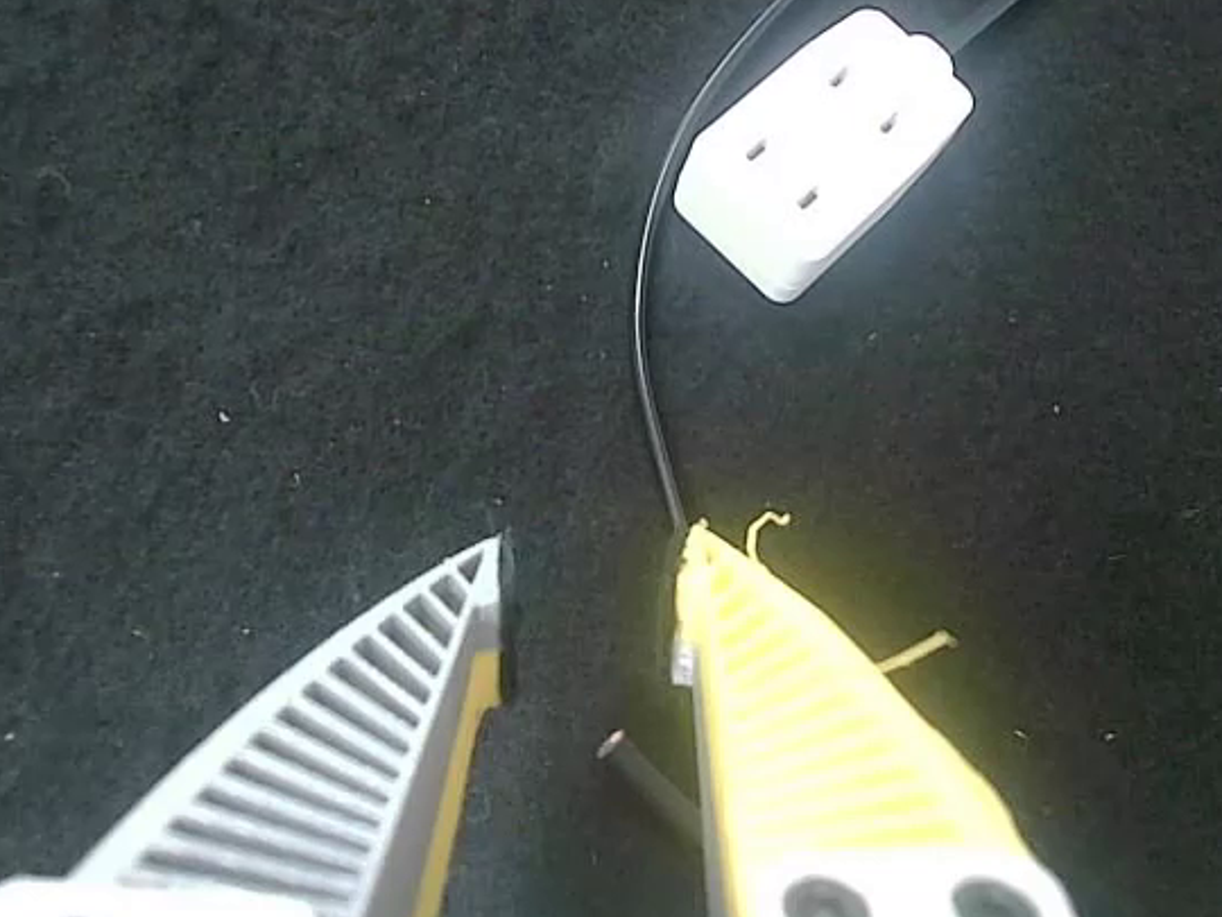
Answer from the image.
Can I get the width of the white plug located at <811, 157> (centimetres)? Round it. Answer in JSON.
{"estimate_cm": 3}

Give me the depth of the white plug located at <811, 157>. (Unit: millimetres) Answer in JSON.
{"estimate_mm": 169}

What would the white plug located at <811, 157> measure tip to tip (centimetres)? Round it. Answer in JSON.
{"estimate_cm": 5}

